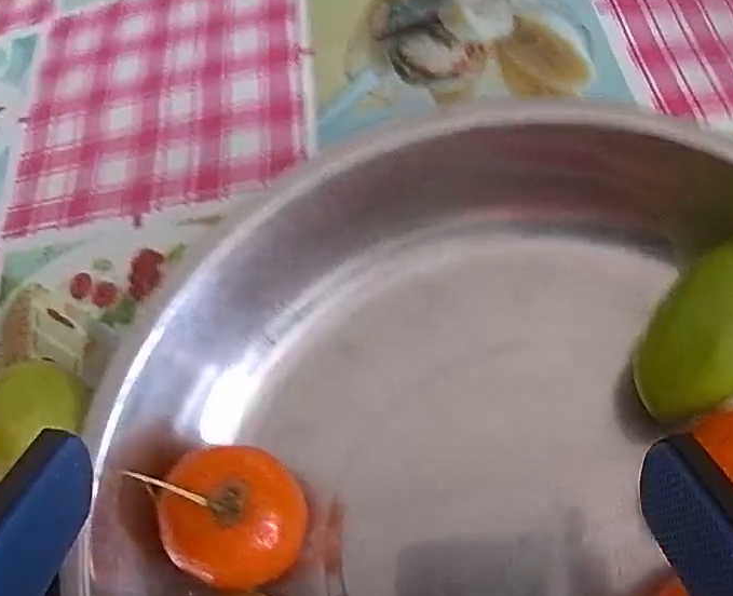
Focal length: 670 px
Prompt: If I'm looking through this camera, how far away is the spot at pixel 190,393?
Response: 177mm

Prompt: Where along the depth axis is the spot at pixel 449,532, counting from the camera?
Response: 168mm

Prompt: what depth is the spot at pixel 709,108 at
Response: 209mm

Prompt: The spot at pixel 628,68 — depth?
Response: 221mm

Prompt: How far back from the lens is the spot at pixel 399,219?
Response: 192mm

Prompt: depth of the spot at pixel 493,225
Response: 195mm

Prompt: the camera and the spot at pixel 565,577 less than 200mm apart? (Y/N)
Response: Y

